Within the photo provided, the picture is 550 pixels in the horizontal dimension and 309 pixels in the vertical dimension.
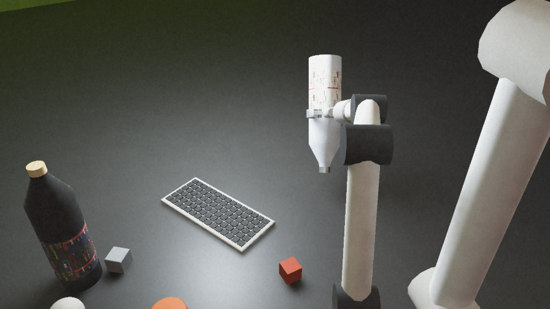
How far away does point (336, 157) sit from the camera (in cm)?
128.0

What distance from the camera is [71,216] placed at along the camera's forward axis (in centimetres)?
76.0

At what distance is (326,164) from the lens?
3.479 feet

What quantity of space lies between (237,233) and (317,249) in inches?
7.98

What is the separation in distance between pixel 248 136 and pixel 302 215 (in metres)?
0.43

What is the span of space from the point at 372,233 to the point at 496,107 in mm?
247

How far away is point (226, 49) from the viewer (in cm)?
210.1

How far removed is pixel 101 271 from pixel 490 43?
0.87 metres

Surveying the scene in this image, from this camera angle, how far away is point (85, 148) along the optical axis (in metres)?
1.31

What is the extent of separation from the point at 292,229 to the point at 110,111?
0.92 m

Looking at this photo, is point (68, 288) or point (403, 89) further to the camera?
point (403, 89)

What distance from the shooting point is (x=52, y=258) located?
2.592ft

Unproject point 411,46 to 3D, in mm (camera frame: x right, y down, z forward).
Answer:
(755, -599, 2170)

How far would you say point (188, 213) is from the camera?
1.04 m

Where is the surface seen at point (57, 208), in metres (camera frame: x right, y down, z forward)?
(-0.404, 0.100, 0.729)

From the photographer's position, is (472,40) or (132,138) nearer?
(132,138)

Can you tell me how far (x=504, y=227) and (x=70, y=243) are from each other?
75.8cm

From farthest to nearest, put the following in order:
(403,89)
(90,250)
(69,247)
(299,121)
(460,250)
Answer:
(403,89), (299,121), (90,250), (69,247), (460,250)

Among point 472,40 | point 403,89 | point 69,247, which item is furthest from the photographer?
point 472,40

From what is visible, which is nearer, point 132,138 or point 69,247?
point 69,247

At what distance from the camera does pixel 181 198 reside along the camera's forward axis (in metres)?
1.08

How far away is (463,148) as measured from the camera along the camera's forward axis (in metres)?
1.33

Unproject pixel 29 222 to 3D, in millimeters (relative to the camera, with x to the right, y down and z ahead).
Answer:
(-640, 179, 1024)
